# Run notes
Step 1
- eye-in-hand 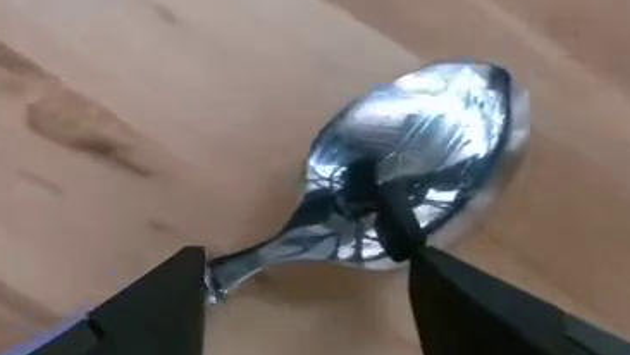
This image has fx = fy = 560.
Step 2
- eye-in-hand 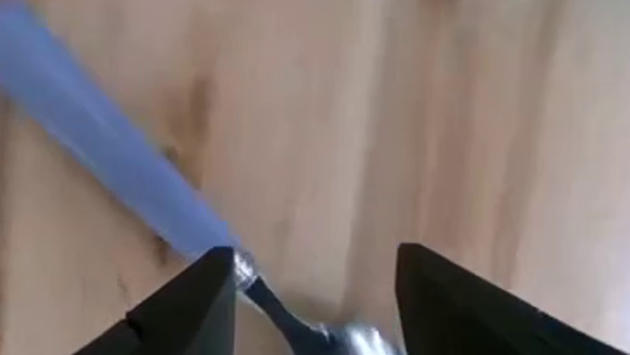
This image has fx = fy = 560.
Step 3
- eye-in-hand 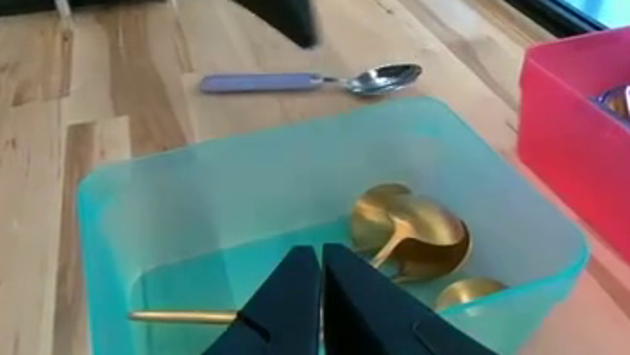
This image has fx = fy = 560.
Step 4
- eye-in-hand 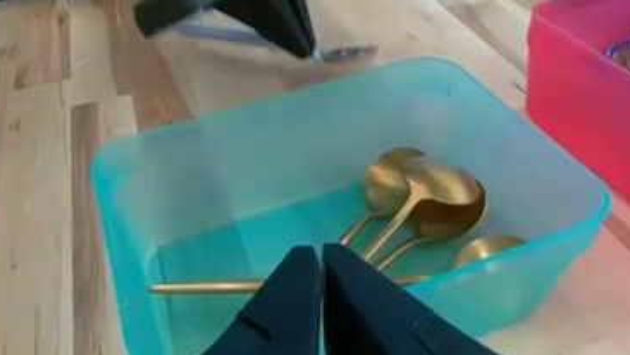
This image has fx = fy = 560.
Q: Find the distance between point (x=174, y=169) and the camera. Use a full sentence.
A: Relative to the camera, point (x=174, y=169) sits at a depth of 0.269 metres.
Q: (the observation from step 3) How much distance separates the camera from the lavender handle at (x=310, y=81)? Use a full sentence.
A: The lavender handle at (x=310, y=81) lies at roughly 0.441 metres from the camera.
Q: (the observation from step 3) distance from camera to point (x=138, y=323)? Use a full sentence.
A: The estimated depth of point (x=138, y=323) from the camera is 0.265 metres.
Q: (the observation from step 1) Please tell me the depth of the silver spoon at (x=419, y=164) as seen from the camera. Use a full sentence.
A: The z-distance from the camera to the silver spoon at (x=419, y=164) is 0.108 metres.
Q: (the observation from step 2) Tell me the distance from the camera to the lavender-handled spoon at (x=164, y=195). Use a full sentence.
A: Along the camera's viewing axis, the lavender-handled spoon at (x=164, y=195) is 0.140 metres out.
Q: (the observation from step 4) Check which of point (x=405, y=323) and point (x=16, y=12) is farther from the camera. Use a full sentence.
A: In terms of distance to the camera, between point (x=405, y=323) and point (x=16, y=12) the larger belongs to point (x=16, y=12).
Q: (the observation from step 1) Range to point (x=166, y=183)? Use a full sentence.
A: Along the camera's viewing axis, point (x=166, y=183) is 0.119 metres out.
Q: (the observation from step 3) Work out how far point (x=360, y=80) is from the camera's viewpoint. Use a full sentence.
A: The camera sees point (x=360, y=80) at a depth of 0.443 metres.
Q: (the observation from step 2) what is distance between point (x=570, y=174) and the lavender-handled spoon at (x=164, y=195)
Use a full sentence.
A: The distance separating point (x=570, y=174) and the lavender-handled spoon at (x=164, y=195) is roughly 0.120 metres.
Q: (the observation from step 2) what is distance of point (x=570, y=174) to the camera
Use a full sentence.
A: The z-distance from the camera to point (x=570, y=174) is 0.176 metres.
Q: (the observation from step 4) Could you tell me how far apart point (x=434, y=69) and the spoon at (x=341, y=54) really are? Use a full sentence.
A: The 3D distance between point (x=434, y=69) and the spoon at (x=341, y=54) comes to 0.148 metres.
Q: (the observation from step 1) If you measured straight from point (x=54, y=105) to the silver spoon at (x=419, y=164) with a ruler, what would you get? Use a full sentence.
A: As the crow flies, point (x=54, y=105) to the silver spoon at (x=419, y=164) is 0.079 metres.
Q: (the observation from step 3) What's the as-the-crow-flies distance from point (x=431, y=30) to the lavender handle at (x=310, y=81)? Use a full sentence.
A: The real-world distance between point (x=431, y=30) and the lavender handle at (x=310, y=81) is approximately 0.140 metres.
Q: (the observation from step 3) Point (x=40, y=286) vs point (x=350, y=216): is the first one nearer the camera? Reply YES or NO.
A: YES
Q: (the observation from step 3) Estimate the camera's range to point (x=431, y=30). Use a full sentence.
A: Point (x=431, y=30) sits 0.512 metres from the camera.
